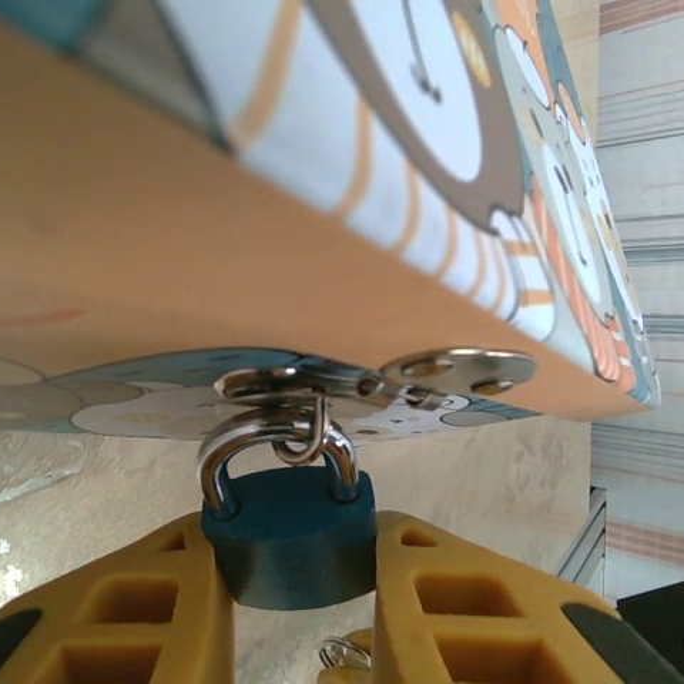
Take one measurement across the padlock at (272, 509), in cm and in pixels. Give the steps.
Physical span ≈ 2.6 cm
Opposite edges: (202, 514), (374, 503)
Apparent span = sqrt((374 - 202)^2 + (514 - 503)^2) = 172 px
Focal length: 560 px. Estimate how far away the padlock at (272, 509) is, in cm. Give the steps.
Depth = focal length * physical span / apparent span = 560 * 2.6 / 172 = 8.5 cm
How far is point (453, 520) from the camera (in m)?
0.297
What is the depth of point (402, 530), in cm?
8.4
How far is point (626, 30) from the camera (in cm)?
52.3
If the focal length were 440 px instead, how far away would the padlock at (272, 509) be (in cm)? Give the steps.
Depth = focal length * physical span / apparent span = 440 * 2.6 / 172 = 6.7 cm
